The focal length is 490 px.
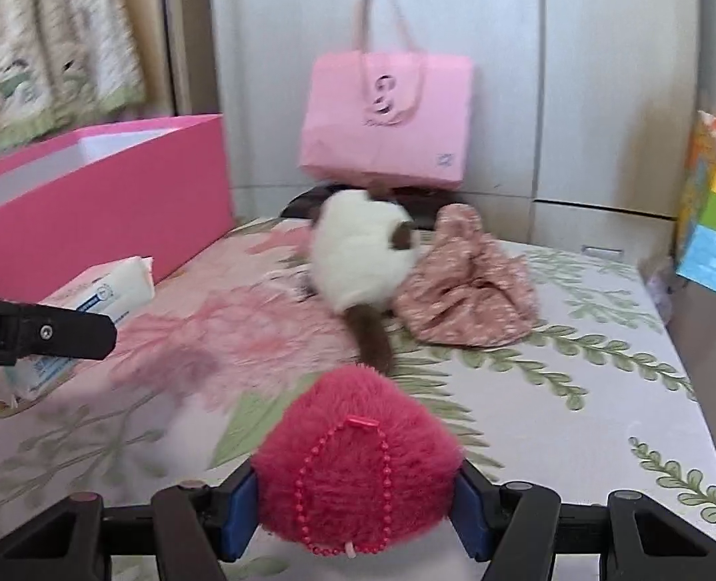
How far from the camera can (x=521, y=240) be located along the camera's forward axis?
1052mm

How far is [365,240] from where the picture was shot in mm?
282

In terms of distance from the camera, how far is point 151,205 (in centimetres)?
34.5

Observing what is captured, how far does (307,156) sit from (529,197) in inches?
18.51

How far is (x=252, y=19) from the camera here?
955 millimetres

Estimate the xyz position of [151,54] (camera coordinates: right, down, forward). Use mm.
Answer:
(-533, -636, 1121)

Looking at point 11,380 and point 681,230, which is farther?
point 681,230

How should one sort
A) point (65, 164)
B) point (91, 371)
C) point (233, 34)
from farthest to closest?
point (233, 34) > point (65, 164) > point (91, 371)

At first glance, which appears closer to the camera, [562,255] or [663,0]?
[562,255]

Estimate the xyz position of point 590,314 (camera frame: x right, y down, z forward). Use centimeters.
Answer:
(15.3, 1.2, 30.3)

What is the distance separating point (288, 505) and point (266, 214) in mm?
1092

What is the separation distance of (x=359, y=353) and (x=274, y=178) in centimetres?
93.1

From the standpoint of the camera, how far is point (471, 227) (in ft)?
1.038

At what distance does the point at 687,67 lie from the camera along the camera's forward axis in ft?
2.580

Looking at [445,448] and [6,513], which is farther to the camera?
[6,513]

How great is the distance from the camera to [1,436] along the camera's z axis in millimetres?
206

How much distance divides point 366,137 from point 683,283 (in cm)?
71.5

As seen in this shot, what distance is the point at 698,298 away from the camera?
0.793 meters

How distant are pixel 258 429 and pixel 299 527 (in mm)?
109

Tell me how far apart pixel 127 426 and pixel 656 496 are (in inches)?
9.62

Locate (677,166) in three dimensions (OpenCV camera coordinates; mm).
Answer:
(680, -287, 887)

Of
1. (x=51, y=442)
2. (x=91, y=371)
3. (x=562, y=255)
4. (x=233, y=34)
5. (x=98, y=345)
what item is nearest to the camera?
(x=98, y=345)

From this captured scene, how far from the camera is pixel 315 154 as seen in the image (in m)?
0.922
